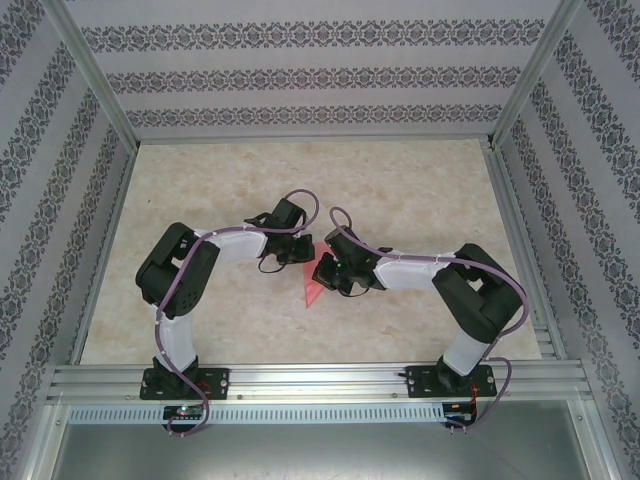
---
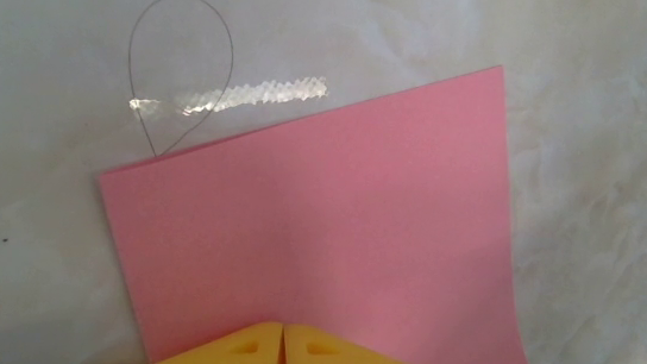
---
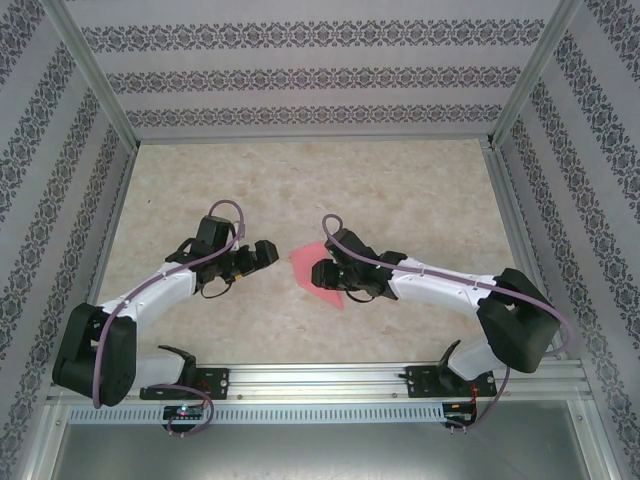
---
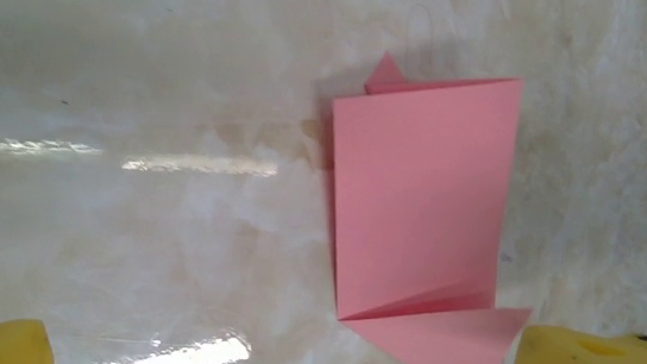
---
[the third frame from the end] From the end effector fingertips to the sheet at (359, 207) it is 3.2 cm.
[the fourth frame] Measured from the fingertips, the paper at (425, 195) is 12.7 cm away.
